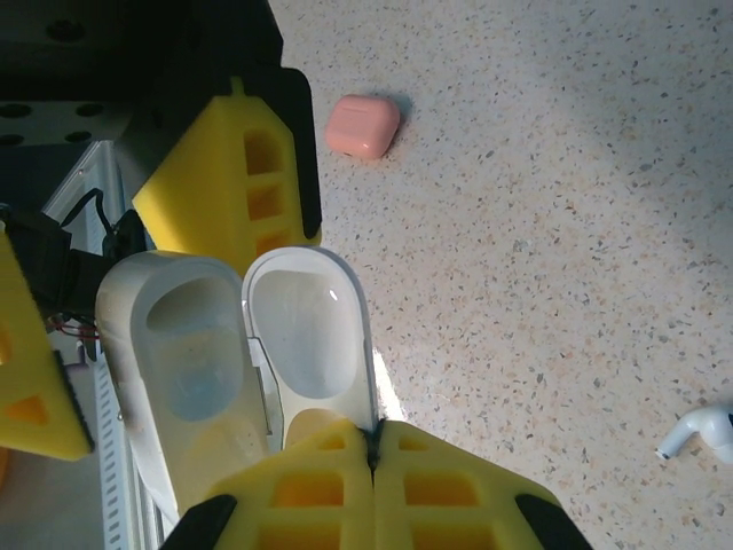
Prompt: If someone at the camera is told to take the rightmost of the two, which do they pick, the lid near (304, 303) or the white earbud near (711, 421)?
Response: the white earbud

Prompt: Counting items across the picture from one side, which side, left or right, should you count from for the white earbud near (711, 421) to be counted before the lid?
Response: right

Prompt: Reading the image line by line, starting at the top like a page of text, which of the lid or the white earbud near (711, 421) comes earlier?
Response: the lid

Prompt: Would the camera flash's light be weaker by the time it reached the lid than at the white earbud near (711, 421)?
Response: no

